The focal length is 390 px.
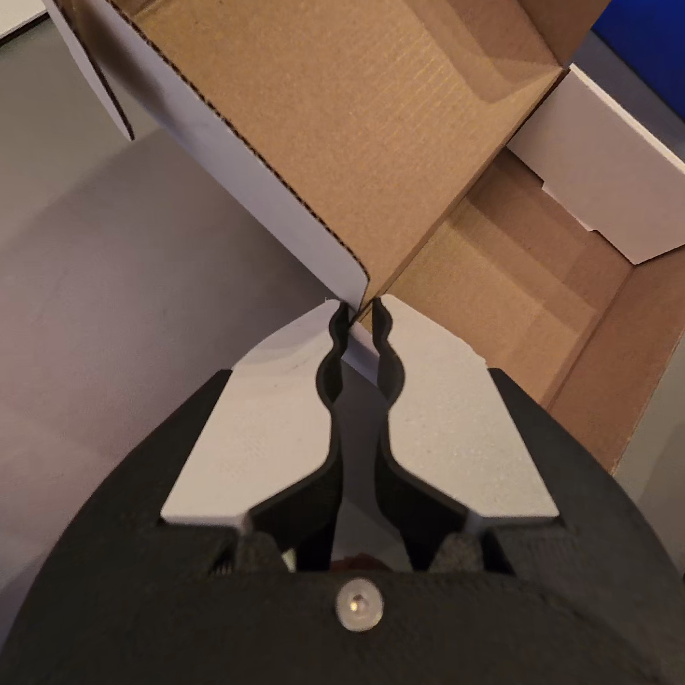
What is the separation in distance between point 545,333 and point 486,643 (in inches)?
7.05

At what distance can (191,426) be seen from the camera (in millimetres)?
81

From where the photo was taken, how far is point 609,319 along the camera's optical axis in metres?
0.195

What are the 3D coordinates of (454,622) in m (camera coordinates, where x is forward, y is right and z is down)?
(0.047, 0.014, 0.034)

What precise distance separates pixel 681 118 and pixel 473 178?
22.8 cm

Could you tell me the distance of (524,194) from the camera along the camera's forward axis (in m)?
0.207

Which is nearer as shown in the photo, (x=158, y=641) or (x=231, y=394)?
(x=158, y=641)

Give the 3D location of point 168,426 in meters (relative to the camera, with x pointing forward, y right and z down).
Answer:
(0.081, -0.035, 0.017)

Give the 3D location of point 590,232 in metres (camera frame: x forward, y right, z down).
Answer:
(0.211, 0.141, -0.062)

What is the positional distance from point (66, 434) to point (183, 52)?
13.8 centimetres

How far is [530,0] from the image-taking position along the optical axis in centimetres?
14.8

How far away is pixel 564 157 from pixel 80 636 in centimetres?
24.0

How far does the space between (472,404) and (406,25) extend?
135mm

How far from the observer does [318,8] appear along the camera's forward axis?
123mm

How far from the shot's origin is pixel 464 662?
0.044 metres

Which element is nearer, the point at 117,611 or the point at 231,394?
the point at 117,611

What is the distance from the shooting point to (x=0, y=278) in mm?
159

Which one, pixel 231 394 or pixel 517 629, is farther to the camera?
pixel 231 394

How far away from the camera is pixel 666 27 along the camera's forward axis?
220 mm

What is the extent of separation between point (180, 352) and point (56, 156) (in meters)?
0.099

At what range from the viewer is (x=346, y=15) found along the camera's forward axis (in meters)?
0.126
